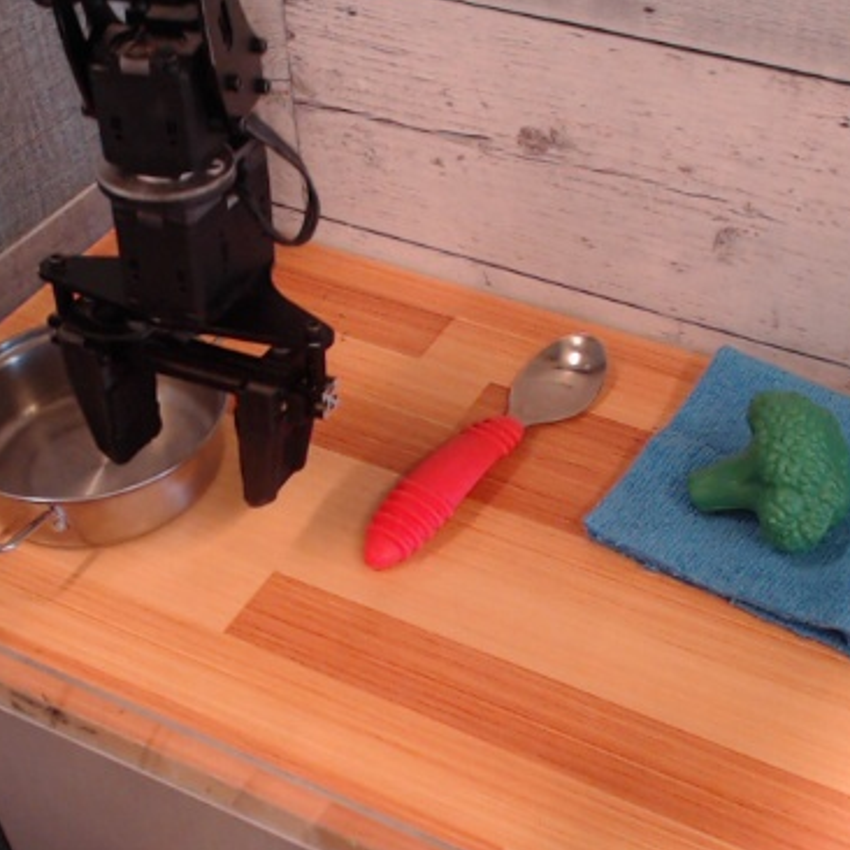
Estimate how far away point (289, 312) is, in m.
0.43
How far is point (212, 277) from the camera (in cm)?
42.4
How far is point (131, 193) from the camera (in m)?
0.39
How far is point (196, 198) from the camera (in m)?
0.40
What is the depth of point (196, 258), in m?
0.41
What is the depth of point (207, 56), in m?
0.38
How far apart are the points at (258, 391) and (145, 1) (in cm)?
11.6
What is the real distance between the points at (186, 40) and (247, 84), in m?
0.02
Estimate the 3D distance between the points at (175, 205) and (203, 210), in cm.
1.3
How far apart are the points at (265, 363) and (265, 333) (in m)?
0.01
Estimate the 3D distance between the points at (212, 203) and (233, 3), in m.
0.06
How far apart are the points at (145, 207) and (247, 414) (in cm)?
7.1
